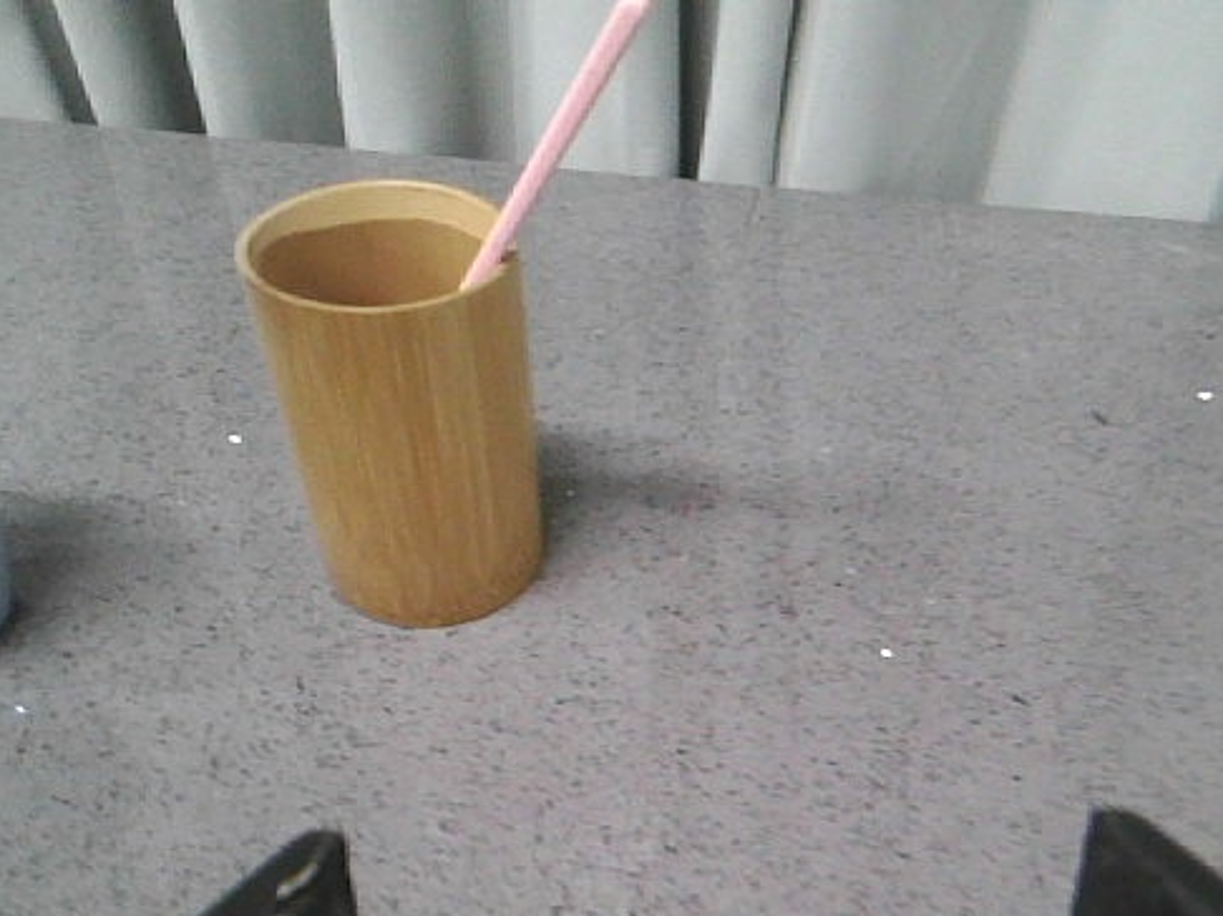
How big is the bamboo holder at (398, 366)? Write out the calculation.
Physical size: about 14.8 cm
Edge pixels: (353, 181), (482, 616)
Size in the image = sqrt((482 - 353)^2 + (616 - 181)^2) = 454 px
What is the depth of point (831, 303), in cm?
60.2
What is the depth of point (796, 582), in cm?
46.0
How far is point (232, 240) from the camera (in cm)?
62.0
